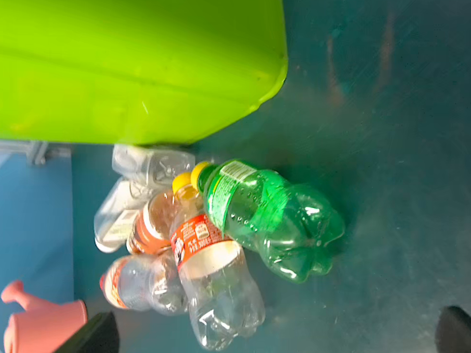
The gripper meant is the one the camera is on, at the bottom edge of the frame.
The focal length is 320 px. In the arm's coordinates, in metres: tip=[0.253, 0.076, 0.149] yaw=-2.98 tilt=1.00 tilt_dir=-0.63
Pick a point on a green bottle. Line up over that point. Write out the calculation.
Green bottle: pixel (278, 218)
Spot straight below the gripper: (441, 263)
Error right in the image ≈ -0.079 m
Error up in the image ≈ 0.023 m
Image right, in the arm's axes = (cos(yaw), sin(yaw)) = (cos(-2.98), sin(-2.98)) = (-0.987, -0.161)
Image up, in the arm's axes = (-sin(yaw), cos(yaw)) = (0.161, -0.987)
Move = error right · image right + error up · image up = -0.079 · (-0.987, -0.161) + 0.023 · (0.161, -0.987) = (0.082, -0.010) m
Goal = tip + move = (0.253, 0.076) + (0.082, -0.010) = (0.335, 0.066) m
Length of the move = √(0.082² + (-0.010)²) = 0.083 m
Already lined up (within 0.02 m)? 0.083 ≥ 0.02, so no
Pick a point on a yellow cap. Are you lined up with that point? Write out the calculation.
Yellow cap: pixel (182, 180)
Spot straight below the gripper: (441, 263)
Error right in the image ≈ -0.238 m
Error up in the image ≈ 0.056 m
Image right, in the arm's axes = (cos(yaw), sin(yaw)) = (cos(-2.98), sin(-2.98)) = (-0.987, -0.161)
Image up, in the arm's axes = (-sin(yaw), cos(yaw)) = (0.161, -0.987)
Move = error right · image right + error up · image up = -0.238 · (-0.987, -0.161) + 0.056 · (0.161, -0.987) = (0.244, -0.017) m
Goal = tip + move = (0.253, 0.076) + (0.244, -0.017) = (0.497, 0.059) m
Length of the move = √(0.244² + (-0.017)²) = 0.245 m
Lined up (within 0.02 m)? 0.245 ≥ 0.02, so no
